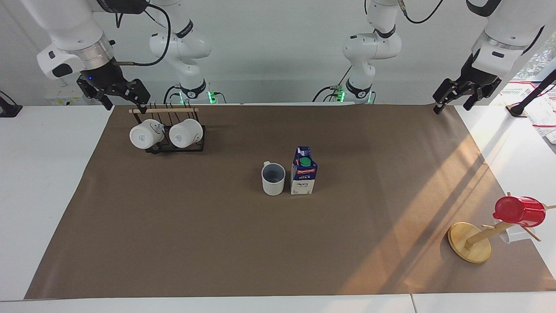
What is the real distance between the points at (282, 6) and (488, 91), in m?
1.173
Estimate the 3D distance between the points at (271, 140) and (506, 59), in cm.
78.0
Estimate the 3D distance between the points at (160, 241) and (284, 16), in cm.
134.3
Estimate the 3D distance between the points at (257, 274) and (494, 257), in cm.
76.4
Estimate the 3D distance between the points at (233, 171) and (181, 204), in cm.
22.1
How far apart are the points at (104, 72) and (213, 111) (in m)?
0.670
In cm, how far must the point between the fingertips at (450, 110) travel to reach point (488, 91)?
9.1
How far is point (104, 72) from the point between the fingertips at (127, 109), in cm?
15.7
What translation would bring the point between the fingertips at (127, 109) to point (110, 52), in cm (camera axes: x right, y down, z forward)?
5.2, -9.0, -15.1
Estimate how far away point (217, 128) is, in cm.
116.2
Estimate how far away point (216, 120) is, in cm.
119.0
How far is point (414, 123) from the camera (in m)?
1.191
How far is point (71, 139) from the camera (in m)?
1.104
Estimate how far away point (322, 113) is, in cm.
122.5
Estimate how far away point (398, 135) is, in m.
1.149
